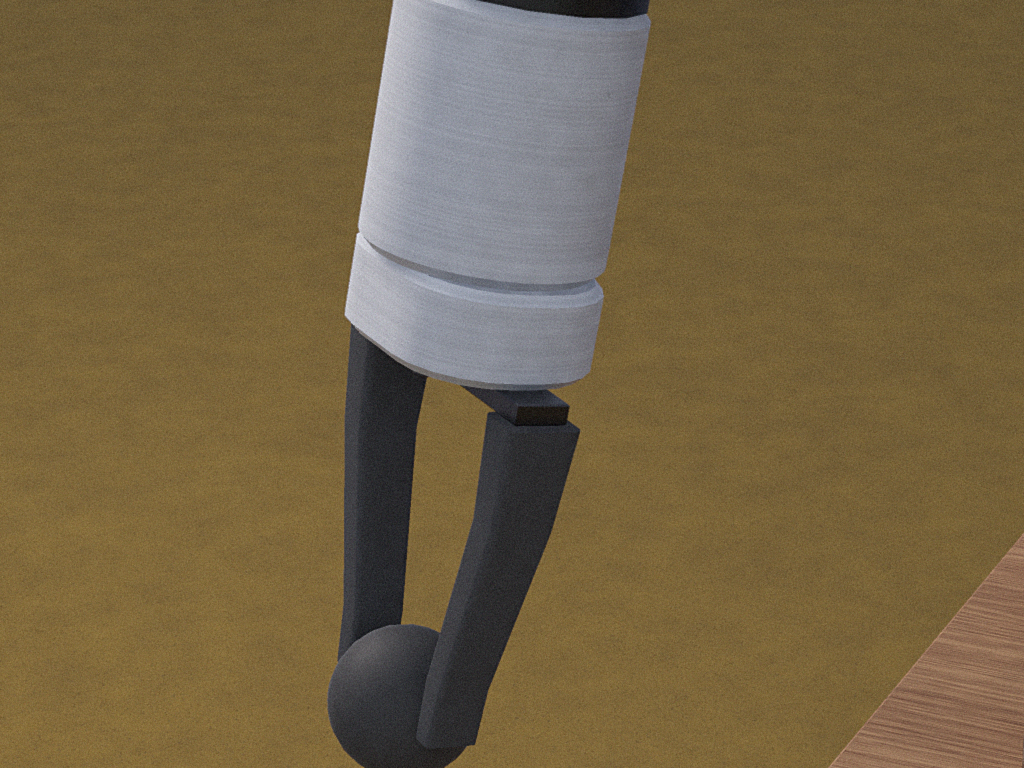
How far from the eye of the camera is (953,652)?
1229 millimetres

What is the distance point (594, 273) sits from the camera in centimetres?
76.5

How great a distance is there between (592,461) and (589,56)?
256.5cm

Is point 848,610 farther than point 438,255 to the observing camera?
Yes

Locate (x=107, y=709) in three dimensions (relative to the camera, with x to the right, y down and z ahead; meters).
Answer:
(-0.377, 0.303, 2.740)

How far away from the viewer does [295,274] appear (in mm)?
3912

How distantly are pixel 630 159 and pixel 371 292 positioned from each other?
3643mm

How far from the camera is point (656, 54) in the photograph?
4974 millimetres

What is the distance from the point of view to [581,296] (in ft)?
2.49

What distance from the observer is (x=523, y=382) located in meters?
0.76

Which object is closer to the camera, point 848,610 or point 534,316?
point 534,316

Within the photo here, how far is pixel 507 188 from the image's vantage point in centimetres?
74.0

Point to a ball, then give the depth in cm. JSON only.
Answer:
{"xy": [385, 699], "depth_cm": 79.7}

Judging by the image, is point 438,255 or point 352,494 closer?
point 438,255

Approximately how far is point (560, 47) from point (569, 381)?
0.294ft

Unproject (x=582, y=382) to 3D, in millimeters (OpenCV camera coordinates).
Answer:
(84, -2, 3525)

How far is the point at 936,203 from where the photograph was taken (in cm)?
417.6
